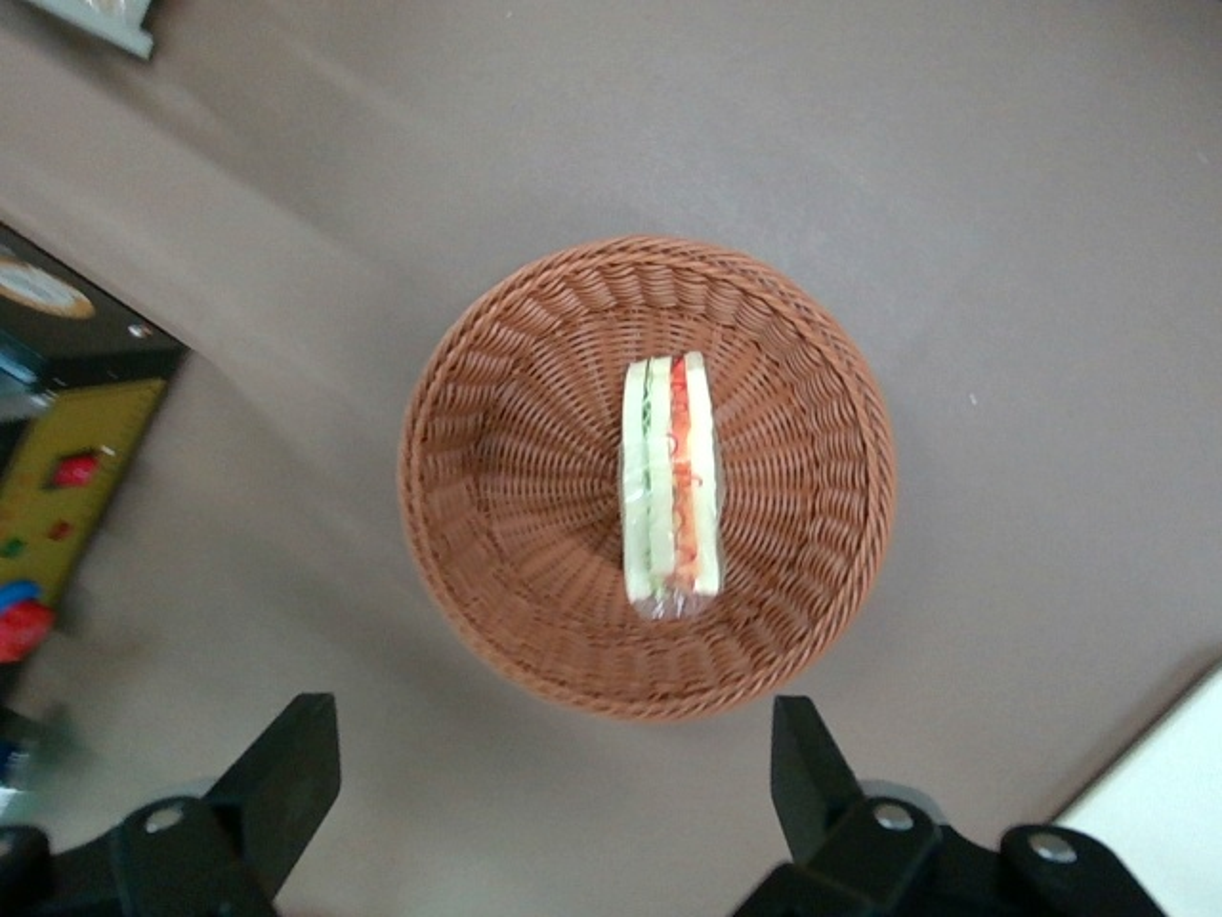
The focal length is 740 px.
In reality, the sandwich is 5.2 centimetres wide.
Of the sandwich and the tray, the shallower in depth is the sandwich.
